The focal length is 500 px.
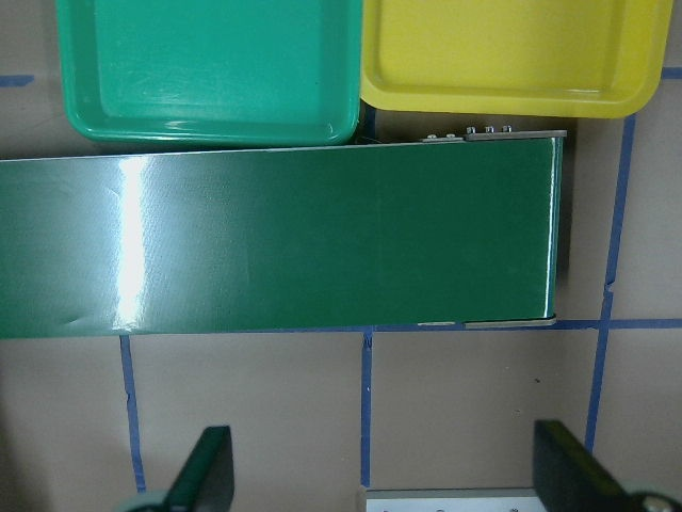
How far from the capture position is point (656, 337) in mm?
499

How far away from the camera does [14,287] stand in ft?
1.335

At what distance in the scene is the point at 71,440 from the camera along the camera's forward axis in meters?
0.523

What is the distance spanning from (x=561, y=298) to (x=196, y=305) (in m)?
0.345

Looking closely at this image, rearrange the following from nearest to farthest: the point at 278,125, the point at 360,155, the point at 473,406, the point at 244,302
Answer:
the point at 360,155 → the point at 244,302 → the point at 278,125 → the point at 473,406

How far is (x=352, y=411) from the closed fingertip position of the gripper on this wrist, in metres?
0.371

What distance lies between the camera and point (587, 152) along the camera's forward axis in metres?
0.455

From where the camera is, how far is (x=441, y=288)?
411 mm

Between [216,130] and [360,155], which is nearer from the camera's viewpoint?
[360,155]

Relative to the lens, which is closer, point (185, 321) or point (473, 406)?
point (185, 321)

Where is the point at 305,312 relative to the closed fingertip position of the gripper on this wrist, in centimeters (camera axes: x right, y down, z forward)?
(-4.4, -1.1, 25.5)

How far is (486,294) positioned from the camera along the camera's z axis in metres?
0.412

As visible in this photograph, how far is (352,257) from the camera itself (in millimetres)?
406

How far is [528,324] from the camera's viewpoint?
1.383ft

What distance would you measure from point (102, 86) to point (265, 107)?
144mm

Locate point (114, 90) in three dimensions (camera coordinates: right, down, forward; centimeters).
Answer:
(-20.2, -14.7, 43.8)

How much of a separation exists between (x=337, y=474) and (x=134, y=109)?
0.418 metres

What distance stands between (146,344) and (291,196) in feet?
0.755

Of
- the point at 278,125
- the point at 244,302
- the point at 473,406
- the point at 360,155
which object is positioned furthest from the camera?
the point at 473,406

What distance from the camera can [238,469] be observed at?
532mm

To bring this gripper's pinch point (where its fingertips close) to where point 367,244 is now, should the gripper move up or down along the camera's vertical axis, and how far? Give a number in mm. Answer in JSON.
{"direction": "up", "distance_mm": 67}

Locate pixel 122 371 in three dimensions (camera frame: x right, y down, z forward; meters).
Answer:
(-0.225, 0.118, 0.505)

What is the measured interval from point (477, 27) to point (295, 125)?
0.180 metres

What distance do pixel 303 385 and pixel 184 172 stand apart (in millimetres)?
246

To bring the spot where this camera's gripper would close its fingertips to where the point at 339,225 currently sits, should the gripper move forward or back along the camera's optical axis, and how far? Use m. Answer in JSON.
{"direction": "forward", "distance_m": 0.241}

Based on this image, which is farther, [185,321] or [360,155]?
[185,321]

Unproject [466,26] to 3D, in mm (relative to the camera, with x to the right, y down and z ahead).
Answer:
(107, -199, 430)
